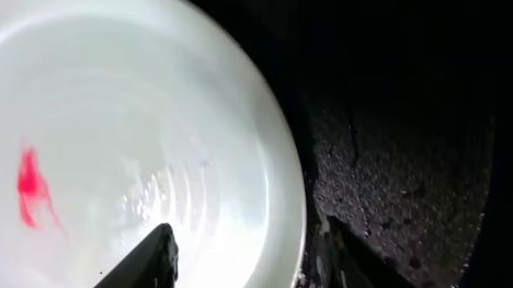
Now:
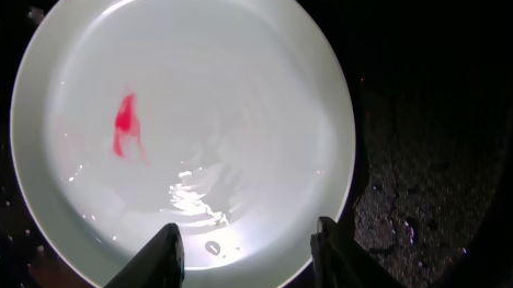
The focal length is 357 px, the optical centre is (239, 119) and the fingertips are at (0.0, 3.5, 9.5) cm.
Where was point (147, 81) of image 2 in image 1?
[47, 131]
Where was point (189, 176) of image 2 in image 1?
[118, 240]
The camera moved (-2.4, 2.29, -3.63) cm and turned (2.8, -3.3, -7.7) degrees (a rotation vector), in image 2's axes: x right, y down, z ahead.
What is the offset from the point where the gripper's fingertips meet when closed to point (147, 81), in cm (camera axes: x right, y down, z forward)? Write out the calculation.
In image 1: (47, 131)
Lens distortion: small
Corrected for the turn = (47, 131) rotated by (-2.8, 3.3, 7.7) degrees = (71, 124)
Disparity in x = 71 - 147 = -76 px
Pixels from centre = 71 - 239 = -168 px
Depth = (focal length × move right - pixels from centre × move ahead) / disparity = (357 × (-2.4) - (-168) × (-3.63)) / (-76) = (-856.8 - 609.84) / (-76) = -1466.64 / (-76) = 19.3 cm
Right of the camera = (x - centre x) × depth / focal length = (147 - 239) × 19.3 / 357 = -5.0 cm
Down from the camera = (y - centre y) × depth / focal length = (81 - 119) × 19.3 / 357 = -2.1 cm
From the fingertips = (right, down, depth) - fingertips = (-5.0, -2.1, 19.3) - (0.0, 3.5, 9.5) = (-5.0, -5.6, 9.8) cm
Between the fingers? no
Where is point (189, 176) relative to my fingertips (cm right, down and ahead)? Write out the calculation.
In image 1: (118, 240)
Lens distortion: small
Corrected for the turn = (118, 240) rotated by (-2.8, 3.3, 7.7) degrees = (123, 241)
Disparity in x = 123 - 189 = -66 px
Pixels from centre = 123 - 239 = -116 px
Depth = (focal length × move right - pixels from centre × move ahead) / disparity = (357 × (-2.4) - (-116) × (-3.63)) / (-66) = (-856.8 - 421.08) / (-66) = -1277.88 / (-66) = 19.4 cm
Right of the camera = (x - centre x) × depth / focal length = (189 - 239) × 19.4 / 357 = -2.7 cm
Down from the camera = (y - centre y) × depth / focal length = (176 - 119) × 19.4 / 357 = 3.1 cm
From the fingertips = (right, down, depth) - fingertips = (-2.7, 3.1, 19.4) - (0.0, 3.5, 9.5) = (-2.7, -0.4, 9.9) cm
Between the fingers? no
